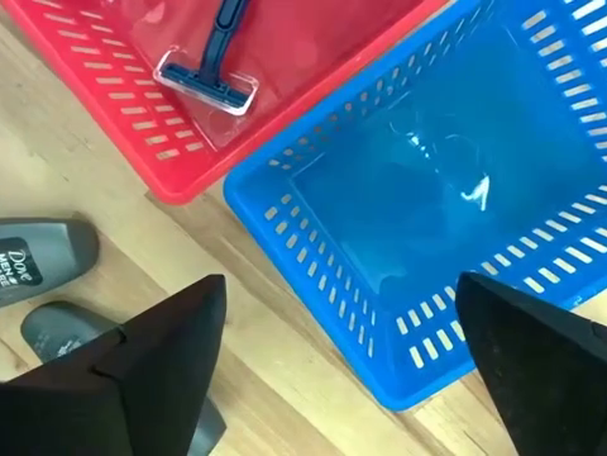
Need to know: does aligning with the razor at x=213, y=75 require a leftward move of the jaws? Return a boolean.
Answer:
True
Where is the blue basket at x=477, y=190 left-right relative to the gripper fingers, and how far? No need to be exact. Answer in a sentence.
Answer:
Measured sideways from the fingers, the position of the blue basket at x=477, y=190 is 7 cm right.
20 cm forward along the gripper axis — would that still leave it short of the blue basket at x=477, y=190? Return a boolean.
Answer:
False
